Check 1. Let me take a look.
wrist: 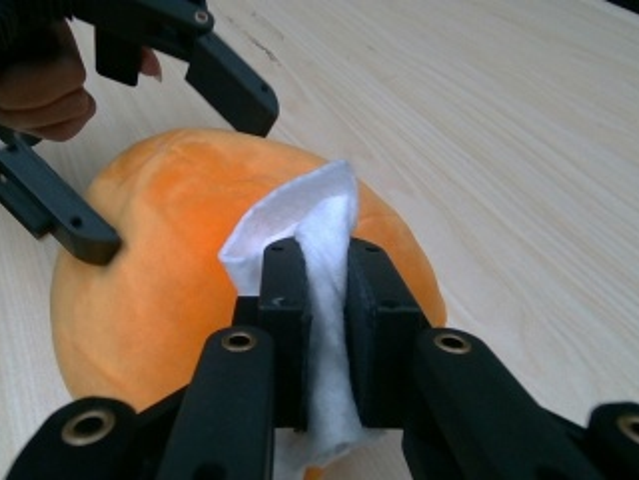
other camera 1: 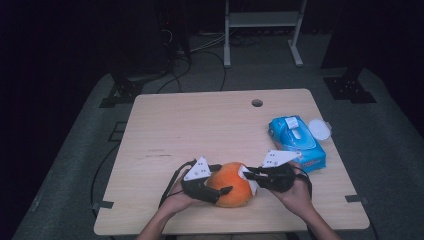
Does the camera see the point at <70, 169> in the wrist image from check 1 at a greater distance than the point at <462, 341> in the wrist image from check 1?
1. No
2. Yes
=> 2.
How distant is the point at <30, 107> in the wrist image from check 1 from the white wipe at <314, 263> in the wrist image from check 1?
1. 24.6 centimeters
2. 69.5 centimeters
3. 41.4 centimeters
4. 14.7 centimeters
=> 4.
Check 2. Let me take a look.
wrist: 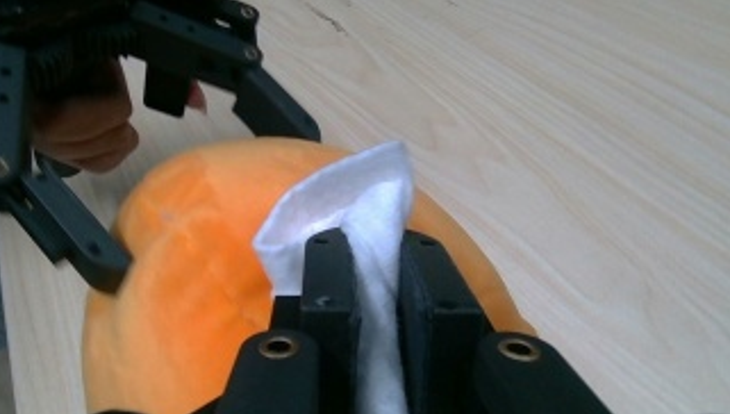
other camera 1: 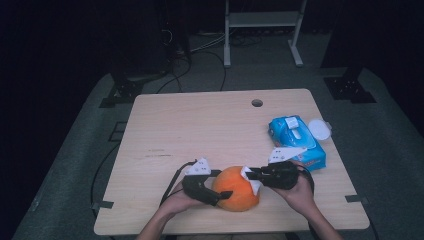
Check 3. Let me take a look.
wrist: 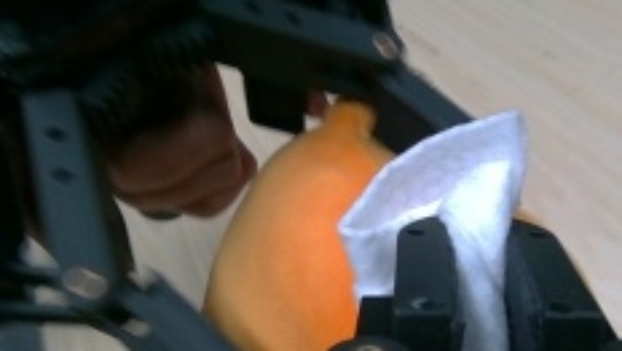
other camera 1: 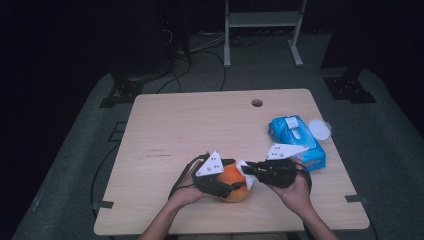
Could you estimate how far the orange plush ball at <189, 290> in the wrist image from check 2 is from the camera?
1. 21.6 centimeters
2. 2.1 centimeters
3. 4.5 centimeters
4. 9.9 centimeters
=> 4.
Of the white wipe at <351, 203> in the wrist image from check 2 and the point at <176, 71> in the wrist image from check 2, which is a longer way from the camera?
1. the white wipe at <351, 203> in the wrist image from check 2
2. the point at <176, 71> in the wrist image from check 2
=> 2.
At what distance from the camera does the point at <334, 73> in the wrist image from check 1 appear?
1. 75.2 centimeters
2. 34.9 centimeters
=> 2.
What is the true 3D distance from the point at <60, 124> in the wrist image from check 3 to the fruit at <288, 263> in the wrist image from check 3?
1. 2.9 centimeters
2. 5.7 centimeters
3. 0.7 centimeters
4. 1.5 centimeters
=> 2.
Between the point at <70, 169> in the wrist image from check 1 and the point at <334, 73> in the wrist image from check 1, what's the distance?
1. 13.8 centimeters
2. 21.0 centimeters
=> 2.
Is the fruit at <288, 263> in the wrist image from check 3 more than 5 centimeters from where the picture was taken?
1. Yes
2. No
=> 1.
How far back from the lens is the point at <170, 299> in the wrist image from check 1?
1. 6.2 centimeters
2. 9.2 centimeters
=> 2.
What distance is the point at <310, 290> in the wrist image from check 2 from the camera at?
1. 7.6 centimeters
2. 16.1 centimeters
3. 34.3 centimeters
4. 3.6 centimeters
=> 1.
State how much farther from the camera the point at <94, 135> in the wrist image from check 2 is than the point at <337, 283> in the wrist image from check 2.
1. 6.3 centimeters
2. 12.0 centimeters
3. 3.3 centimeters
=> 2.
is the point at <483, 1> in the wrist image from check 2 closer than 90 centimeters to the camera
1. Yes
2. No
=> 1.
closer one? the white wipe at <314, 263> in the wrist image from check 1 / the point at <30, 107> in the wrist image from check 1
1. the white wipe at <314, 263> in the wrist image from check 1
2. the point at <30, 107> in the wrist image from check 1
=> 1.
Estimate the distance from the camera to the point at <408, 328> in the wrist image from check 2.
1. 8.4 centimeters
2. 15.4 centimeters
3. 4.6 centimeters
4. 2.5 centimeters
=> 1.
